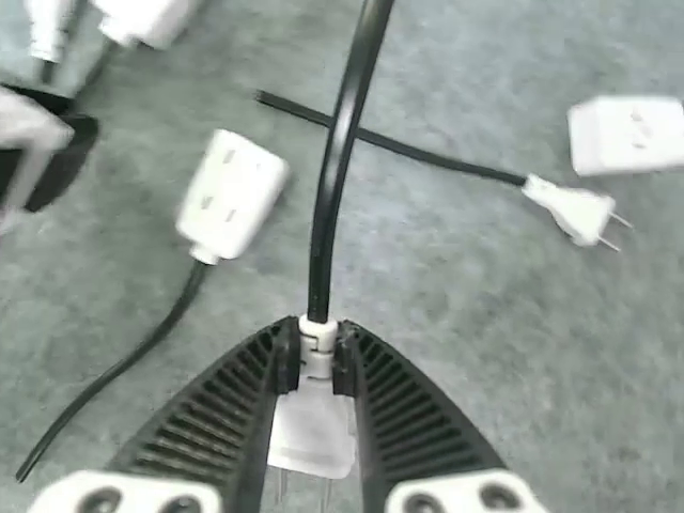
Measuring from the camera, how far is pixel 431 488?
0.241 ft

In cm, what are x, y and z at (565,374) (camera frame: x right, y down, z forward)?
(10.9, 5.8, 23.2)

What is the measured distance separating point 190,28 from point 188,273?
4.89 inches

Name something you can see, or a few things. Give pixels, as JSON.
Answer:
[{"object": "white two-prong plug", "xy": [310, 422]}]

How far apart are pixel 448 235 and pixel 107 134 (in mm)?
174

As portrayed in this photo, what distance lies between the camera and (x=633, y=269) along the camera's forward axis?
23.5 cm

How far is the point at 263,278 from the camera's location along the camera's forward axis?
23.7 cm

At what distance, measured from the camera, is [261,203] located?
22.1cm

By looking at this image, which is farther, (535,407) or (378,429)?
(535,407)

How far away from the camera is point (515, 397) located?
0.232 meters

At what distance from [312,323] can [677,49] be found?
9.33 inches

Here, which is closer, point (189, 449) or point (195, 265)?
point (189, 449)

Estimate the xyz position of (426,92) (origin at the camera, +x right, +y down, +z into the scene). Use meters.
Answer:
(0.044, -0.078, 0.239)

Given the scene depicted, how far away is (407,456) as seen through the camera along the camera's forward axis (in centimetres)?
8.5

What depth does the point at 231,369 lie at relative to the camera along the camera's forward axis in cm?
10.9

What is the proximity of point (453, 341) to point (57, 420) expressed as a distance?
189 mm

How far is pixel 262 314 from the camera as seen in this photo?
0.772ft

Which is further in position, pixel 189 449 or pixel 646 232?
pixel 646 232
